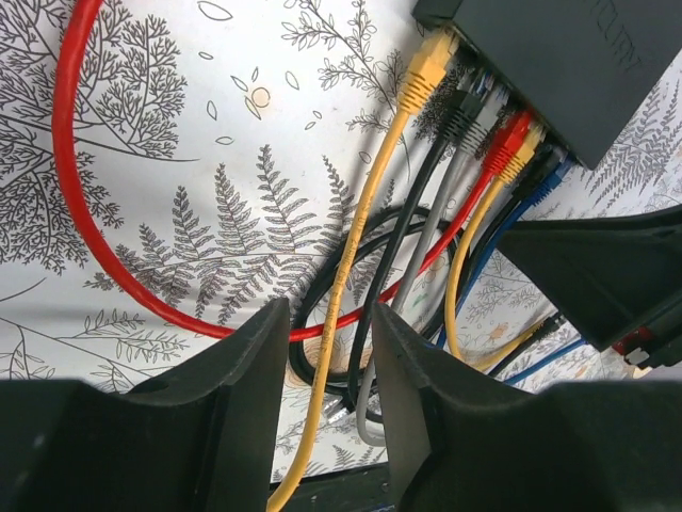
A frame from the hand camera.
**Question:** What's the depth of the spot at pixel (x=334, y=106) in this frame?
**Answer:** 6.9 inches.

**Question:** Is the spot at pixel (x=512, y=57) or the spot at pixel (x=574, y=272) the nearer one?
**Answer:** The spot at pixel (x=512, y=57).

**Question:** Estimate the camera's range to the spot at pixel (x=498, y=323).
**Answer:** 13.7 inches.

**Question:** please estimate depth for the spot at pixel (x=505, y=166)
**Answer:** 8.8 inches.

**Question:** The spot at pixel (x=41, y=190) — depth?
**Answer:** 5.5 inches.

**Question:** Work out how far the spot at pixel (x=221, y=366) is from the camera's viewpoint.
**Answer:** 3.4 inches.

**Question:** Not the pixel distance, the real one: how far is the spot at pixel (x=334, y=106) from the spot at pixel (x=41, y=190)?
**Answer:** 4.4 inches.

